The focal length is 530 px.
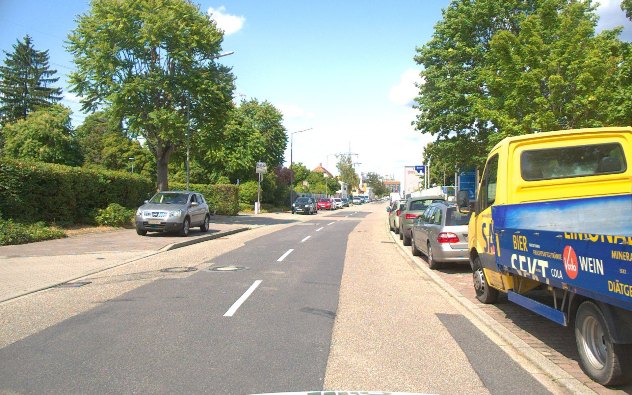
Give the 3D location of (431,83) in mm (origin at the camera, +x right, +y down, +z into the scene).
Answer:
(5814, -5547, 27956)

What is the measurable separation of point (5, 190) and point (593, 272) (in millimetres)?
19011

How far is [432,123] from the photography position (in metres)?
27.0

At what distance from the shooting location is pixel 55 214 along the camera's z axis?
73.6ft

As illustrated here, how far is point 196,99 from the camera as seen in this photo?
89.6ft

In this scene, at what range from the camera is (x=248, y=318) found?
6821 millimetres

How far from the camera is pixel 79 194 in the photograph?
71.8 feet

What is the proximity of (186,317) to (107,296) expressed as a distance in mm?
2331

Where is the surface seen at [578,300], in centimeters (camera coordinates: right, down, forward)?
(237, 93, 490)

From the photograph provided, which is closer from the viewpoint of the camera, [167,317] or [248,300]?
[167,317]

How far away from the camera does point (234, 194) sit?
38962 mm

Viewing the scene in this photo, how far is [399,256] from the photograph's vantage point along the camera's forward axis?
15.0 metres

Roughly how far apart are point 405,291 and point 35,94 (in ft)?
224

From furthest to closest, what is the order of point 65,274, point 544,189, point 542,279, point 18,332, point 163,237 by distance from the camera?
point 163,237, point 65,274, point 544,189, point 18,332, point 542,279

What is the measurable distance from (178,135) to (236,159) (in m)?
20.7

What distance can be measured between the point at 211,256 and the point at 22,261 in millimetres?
4424

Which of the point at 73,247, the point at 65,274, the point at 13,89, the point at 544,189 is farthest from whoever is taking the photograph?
the point at 13,89

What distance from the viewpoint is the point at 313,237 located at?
2078 centimetres

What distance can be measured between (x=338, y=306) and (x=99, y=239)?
41.8 ft

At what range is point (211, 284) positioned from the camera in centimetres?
938

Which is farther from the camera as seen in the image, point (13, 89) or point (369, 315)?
point (13, 89)

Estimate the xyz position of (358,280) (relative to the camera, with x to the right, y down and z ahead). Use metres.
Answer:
(0.74, 1.60, 10.32)

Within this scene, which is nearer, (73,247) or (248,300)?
(248,300)
